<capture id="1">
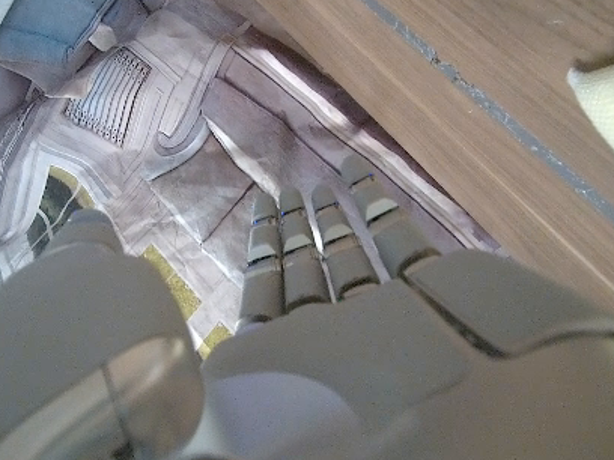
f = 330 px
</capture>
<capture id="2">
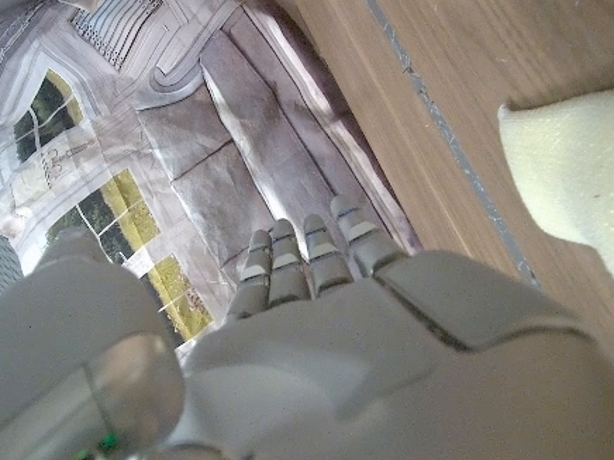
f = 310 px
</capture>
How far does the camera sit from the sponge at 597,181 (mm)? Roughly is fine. 159 mm
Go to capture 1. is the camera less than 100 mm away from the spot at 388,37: no
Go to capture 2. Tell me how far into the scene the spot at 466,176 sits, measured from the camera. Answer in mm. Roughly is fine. 324 mm
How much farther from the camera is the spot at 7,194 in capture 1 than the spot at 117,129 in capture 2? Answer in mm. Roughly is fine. 95 mm
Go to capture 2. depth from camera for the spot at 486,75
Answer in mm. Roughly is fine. 234 mm
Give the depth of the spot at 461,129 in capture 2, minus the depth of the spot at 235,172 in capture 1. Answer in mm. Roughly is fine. -336 mm
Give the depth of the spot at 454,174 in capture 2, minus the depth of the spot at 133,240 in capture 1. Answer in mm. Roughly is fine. -266 mm
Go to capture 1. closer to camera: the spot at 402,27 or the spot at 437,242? the spot at 402,27
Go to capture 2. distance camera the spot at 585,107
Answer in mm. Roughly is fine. 159 mm
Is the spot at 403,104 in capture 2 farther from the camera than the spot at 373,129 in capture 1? no
